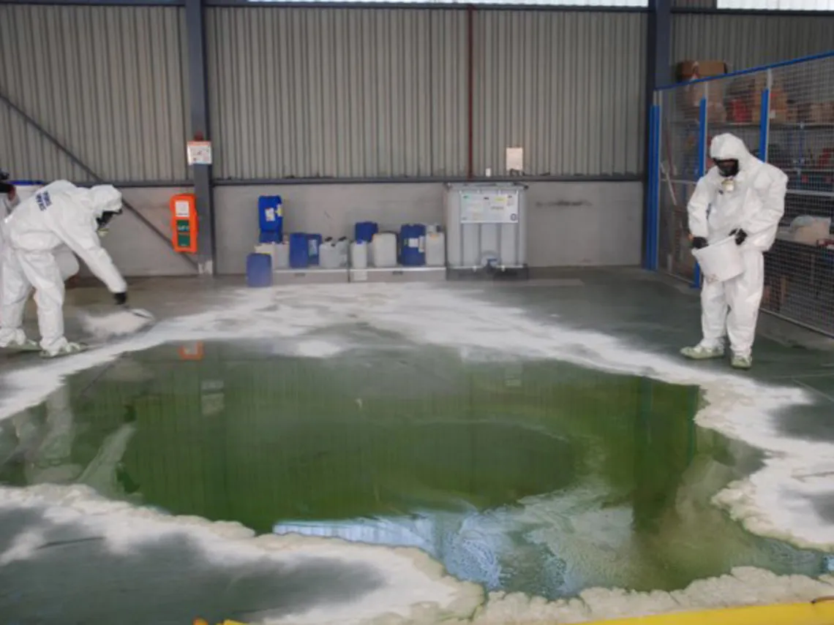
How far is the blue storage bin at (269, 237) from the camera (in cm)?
1211.7
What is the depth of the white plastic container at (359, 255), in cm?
1202.3
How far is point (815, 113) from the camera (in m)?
8.945
